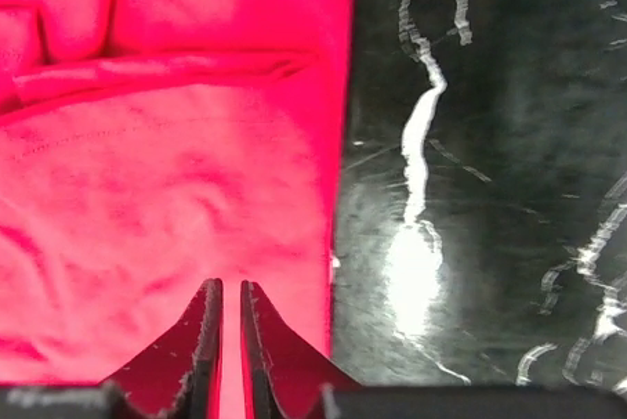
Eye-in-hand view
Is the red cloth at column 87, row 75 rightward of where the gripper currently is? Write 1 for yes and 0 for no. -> 0
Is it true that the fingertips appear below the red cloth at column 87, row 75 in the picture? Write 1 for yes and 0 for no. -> 1
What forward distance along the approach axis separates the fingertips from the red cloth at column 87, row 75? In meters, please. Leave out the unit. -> 0.077
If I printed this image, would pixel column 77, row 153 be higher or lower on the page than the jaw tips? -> higher
